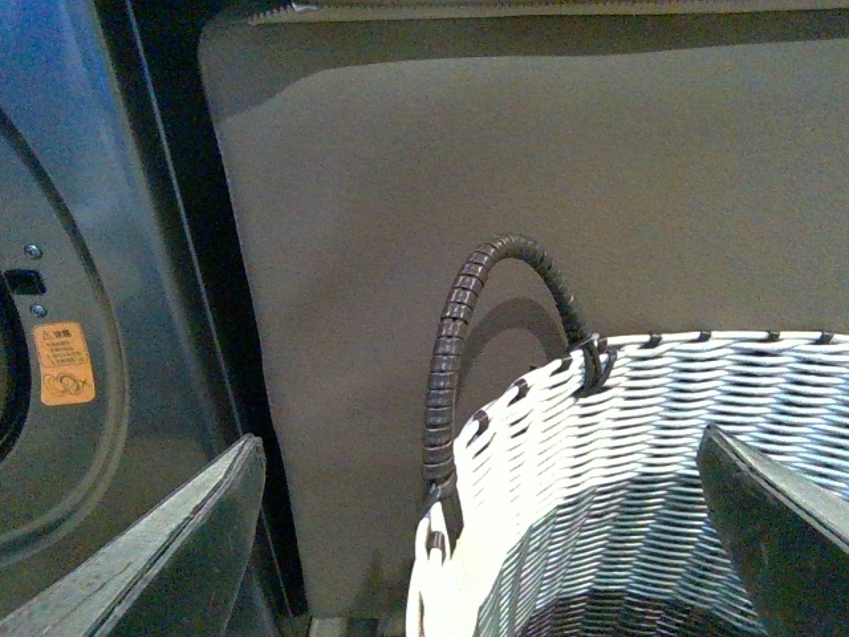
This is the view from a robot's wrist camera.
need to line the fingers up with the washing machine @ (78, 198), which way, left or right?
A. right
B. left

B.

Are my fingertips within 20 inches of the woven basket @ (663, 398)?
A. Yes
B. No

A.

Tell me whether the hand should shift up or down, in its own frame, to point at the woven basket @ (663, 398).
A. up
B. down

B.

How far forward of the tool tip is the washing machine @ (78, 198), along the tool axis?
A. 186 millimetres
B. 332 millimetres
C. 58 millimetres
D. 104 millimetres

A.

